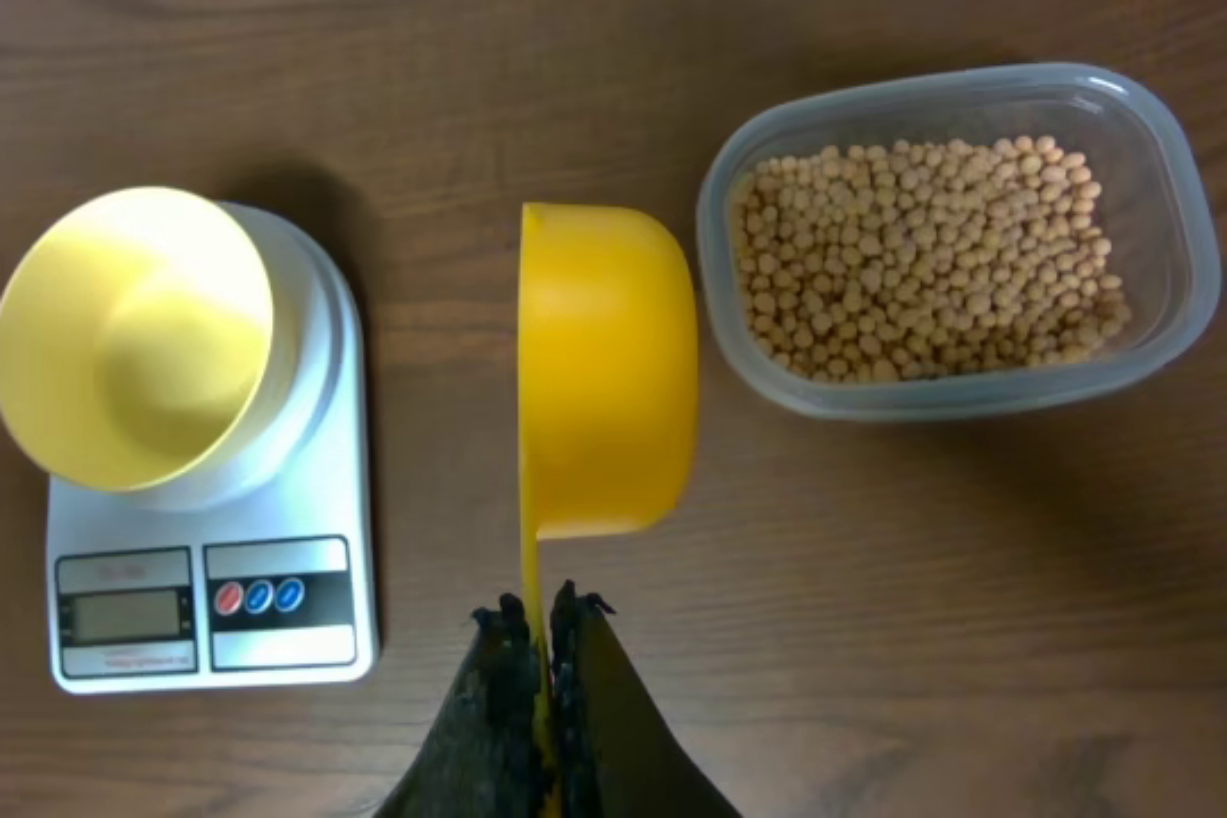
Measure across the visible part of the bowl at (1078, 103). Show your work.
True size: about 12.2 cm
Edge pixels: (930, 75), (982, 414)
Apparent size = sqrt((982 - 930)^2 + (414 - 75)^2) = 343 px
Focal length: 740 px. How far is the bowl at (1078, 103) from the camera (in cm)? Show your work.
Distance from the camera = focal length * true size / apparent size = 740 * 12.2 / 343 = 26.3 cm
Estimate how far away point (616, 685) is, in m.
0.071
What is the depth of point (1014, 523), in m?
0.298
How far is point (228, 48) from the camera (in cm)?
40.0
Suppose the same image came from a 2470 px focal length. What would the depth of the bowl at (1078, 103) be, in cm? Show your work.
Distance from the camera = focal length * true size / apparent size = 2470 * 12.2 / 343 = 87.9 cm
